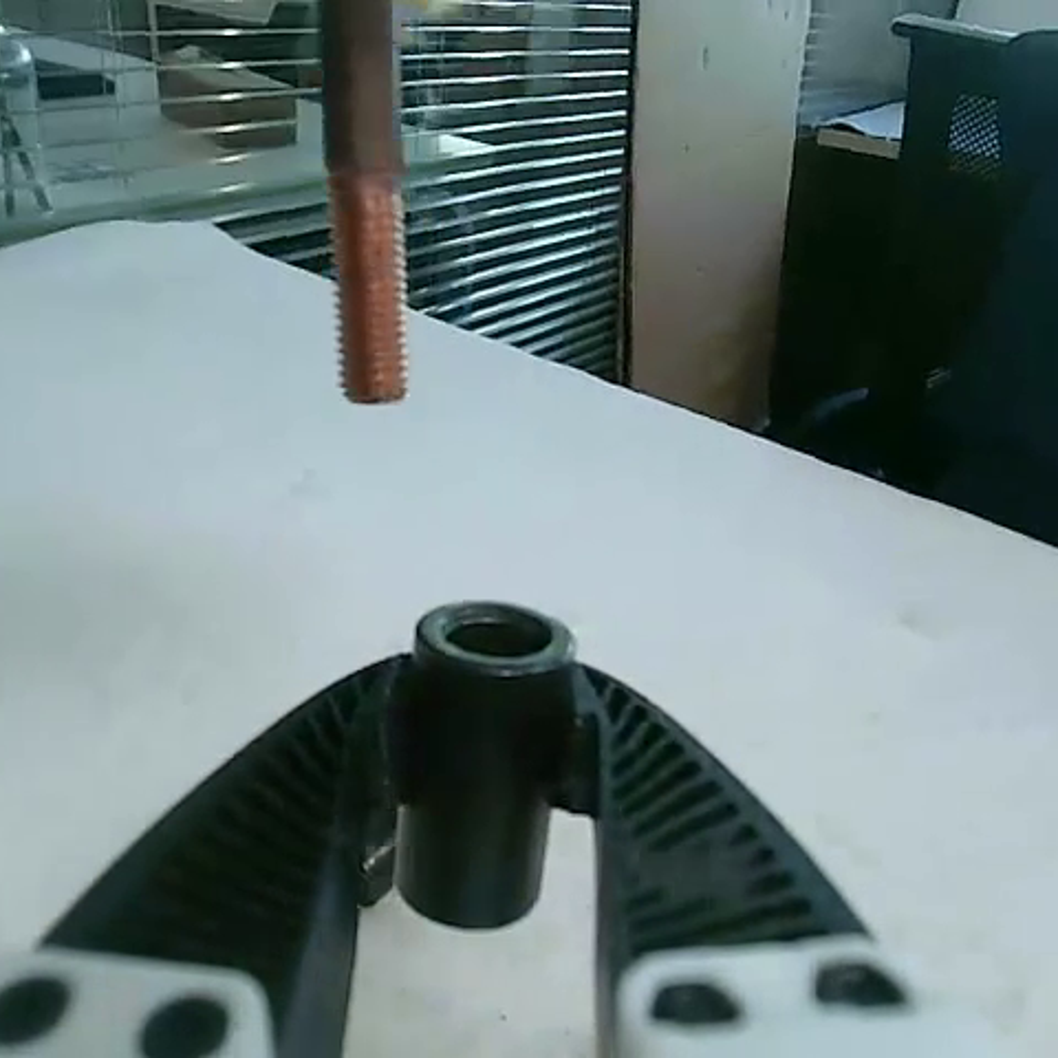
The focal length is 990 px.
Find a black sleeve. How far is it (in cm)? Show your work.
Location: (479, 829)
Edges: (492, 602), (492, 926)
Span in pixels = 926 - 602 = 324 px
Real span ≈ 4.3 cm
Depth = focal length * real span / span in pixels = 990 * 4.3 / 324 = 13.1 cm
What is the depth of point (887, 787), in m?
0.314
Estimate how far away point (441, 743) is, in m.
0.121
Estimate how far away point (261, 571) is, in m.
0.364
